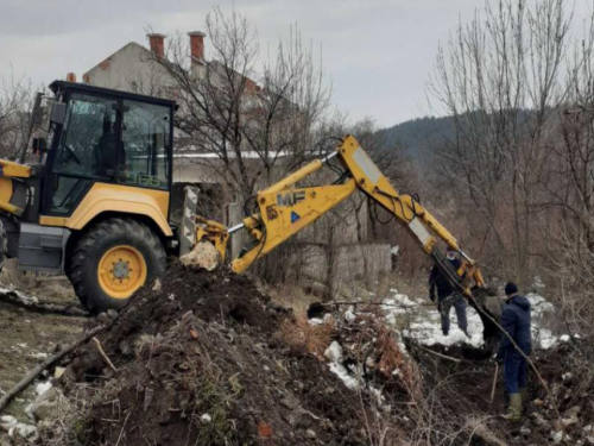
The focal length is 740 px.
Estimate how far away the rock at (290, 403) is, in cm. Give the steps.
Edges: (279, 402), (299, 402)
Physical span ≈ 15.9 cm
Span in the image = 299 - 279 = 20 px
Distance = focal length * physical span / span in the image = 740 * 15.9 / 20 = 588.3 cm
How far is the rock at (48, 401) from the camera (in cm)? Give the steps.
Edges: (35, 420), (66, 397)
Physical span ≈ 32.5 cm
Span in the image = sqrt((66 - 35)^2 + (420 - 397)^2) = 39 px
Distance = focal length * physical span / span in the image = 740 * 32.5 / 39 = 616.7 cm
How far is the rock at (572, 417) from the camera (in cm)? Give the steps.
Edges: (571, 406), (571, 424)
Physical span ≈ 19.8 cm
Span in the image = 424 - 406 = 18 px
Distance = focal length * physical span / span in the image = 740 * 19.8 / 18 = 814.0 cm
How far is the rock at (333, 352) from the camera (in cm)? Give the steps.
Edges: (335, 340), (335, 362)
Physical span ≈ 24.8 cm
Span in the image = 362 - 340 = 22 px
Distance = focal length * physical span / span in the image = 740 * 24.8 / 22 = 834.2 cm
